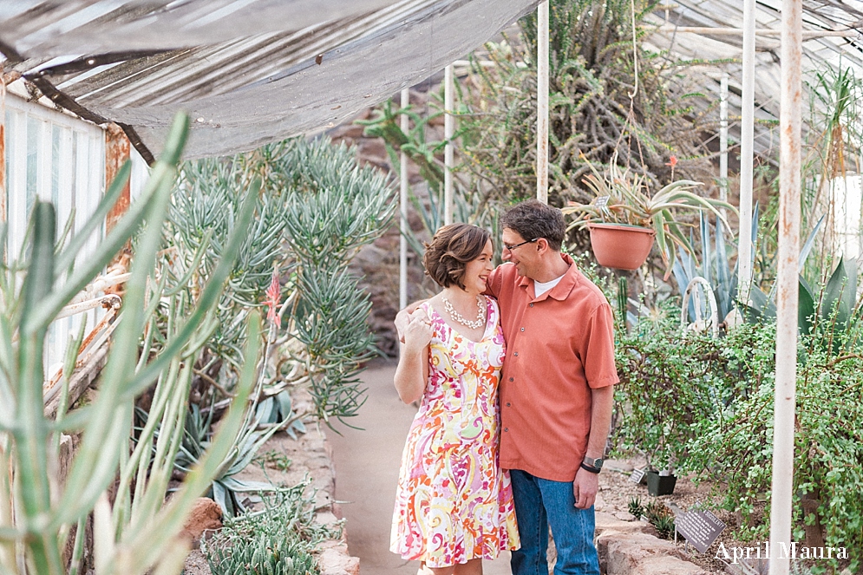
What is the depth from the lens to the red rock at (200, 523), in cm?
321.5
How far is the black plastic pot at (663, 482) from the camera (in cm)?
347.7
